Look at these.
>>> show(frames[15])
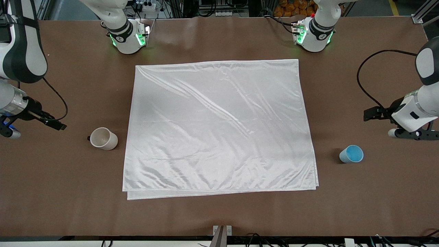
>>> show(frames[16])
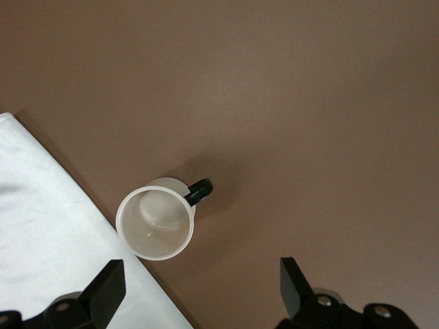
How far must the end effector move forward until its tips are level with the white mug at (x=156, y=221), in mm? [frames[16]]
248 millimeters.

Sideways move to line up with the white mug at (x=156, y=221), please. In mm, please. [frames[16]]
Left: 88 millimeters.

